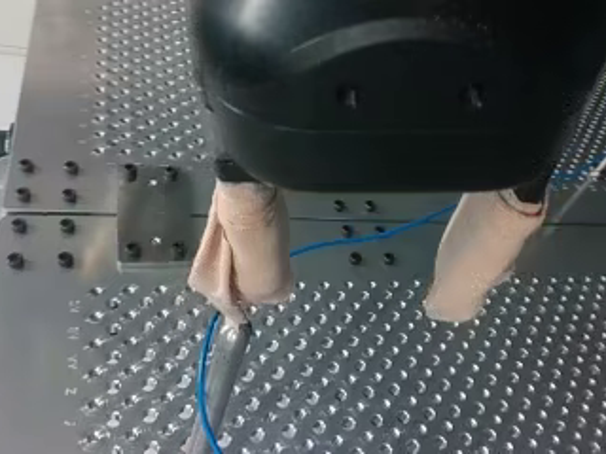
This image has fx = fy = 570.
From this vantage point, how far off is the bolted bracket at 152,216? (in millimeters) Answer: I'd say 436 mm.
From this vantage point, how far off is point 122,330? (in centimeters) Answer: It's roughly 37.3 cm from the lens.
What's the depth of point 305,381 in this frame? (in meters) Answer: Roughly 0.378 m from the viewpoint.
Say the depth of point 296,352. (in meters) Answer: It's 0.391 m away.
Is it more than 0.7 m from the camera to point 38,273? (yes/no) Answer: no
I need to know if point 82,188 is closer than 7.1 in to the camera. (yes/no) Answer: no
